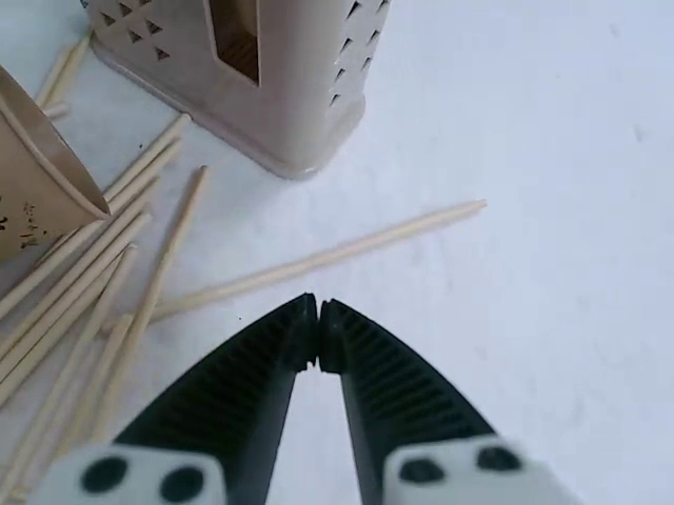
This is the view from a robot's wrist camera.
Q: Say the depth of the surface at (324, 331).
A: 0.131m.
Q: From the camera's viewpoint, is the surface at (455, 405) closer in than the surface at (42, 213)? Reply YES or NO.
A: YES.
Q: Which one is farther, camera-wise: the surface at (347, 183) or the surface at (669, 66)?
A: The surface at (669, 66).
